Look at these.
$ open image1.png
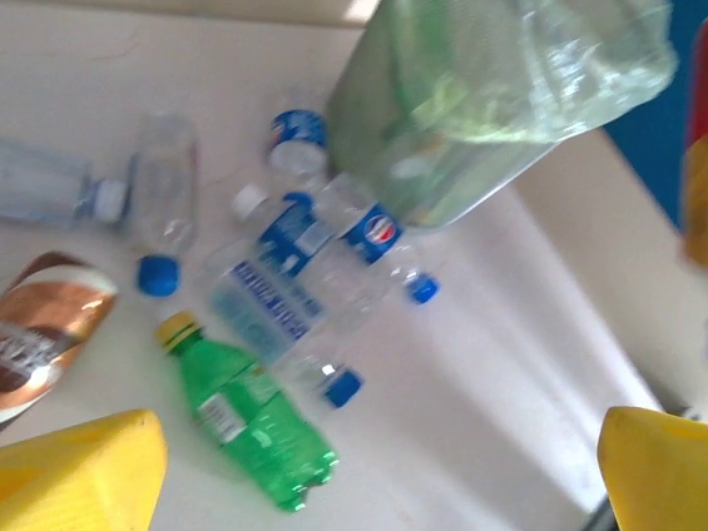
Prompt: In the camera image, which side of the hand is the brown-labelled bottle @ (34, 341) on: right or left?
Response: left

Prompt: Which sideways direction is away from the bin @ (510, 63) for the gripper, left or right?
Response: left

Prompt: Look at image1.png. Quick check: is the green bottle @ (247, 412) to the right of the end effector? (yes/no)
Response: No

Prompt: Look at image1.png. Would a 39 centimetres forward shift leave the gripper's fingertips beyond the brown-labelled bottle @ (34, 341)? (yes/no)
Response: Yes

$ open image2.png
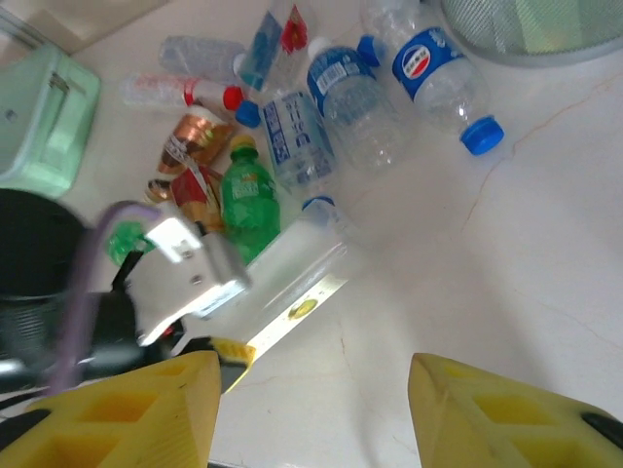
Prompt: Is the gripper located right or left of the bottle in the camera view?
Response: left

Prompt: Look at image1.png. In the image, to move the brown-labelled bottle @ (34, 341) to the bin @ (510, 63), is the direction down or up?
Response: up

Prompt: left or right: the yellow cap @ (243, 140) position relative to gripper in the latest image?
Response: left

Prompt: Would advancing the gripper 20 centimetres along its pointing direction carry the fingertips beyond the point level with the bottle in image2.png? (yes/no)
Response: No

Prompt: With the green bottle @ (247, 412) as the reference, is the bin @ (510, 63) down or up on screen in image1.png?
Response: up

